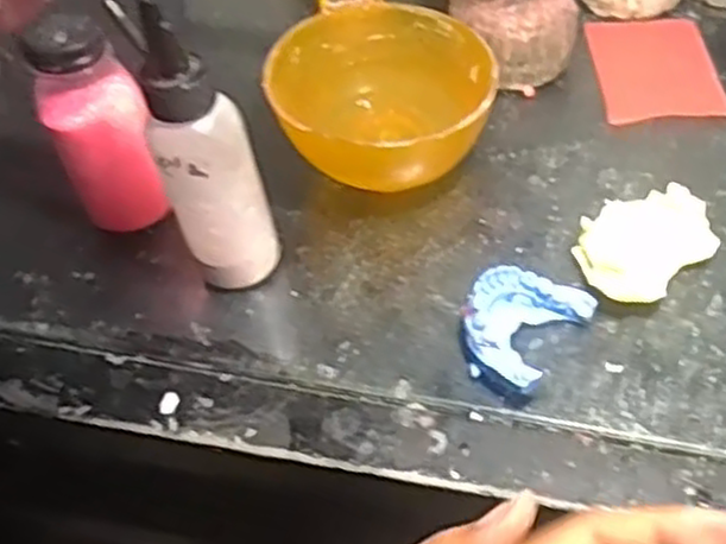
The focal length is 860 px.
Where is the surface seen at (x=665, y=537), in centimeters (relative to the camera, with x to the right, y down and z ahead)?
(10.2, 9.0, 28.2)

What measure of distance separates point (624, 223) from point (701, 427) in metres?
0.105

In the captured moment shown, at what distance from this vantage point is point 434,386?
393mm

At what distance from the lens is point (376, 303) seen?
42.1cm

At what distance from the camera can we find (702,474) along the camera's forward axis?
35.1 centimetres

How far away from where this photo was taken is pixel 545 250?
42.9cm

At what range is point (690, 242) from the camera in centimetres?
40.3

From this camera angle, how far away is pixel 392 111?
1.553 feet

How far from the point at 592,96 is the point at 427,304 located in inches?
6.91

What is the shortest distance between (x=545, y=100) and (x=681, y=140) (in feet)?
0.277

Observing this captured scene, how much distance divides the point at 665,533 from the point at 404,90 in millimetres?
285

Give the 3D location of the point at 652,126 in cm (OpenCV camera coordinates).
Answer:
(16.8, -8.4, 47.3)

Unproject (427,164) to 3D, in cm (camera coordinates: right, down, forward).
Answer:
(3.5, -5.5, 44.0)

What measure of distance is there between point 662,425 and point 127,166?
0.269 m

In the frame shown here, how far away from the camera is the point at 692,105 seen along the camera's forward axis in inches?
18.84

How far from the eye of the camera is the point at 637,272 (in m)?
0.395

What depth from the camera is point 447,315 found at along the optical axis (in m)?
0.413

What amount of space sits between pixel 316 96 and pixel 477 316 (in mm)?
155
